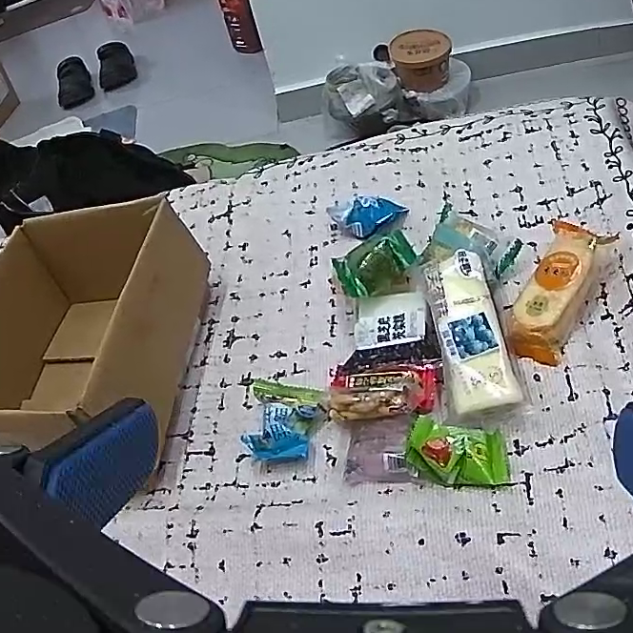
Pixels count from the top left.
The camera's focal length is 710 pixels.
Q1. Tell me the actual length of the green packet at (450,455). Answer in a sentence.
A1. I make the green packet at (450,455) about 0.06 metres.

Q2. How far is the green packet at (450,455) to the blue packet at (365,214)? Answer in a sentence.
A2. That's roughly 0.24 metres.

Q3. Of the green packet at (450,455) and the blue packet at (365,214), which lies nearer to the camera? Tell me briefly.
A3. Going with the green packet.

